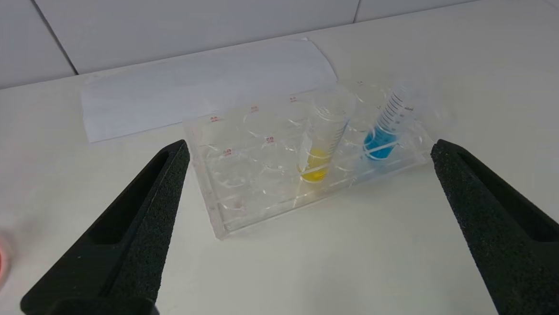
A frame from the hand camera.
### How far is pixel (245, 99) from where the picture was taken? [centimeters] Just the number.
38.1

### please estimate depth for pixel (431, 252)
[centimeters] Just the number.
29.2

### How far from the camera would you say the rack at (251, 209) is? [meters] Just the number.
0.299

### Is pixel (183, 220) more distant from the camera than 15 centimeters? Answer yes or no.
Yes

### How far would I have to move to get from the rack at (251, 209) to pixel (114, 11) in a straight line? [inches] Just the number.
10.6

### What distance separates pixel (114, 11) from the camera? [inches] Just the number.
13.7

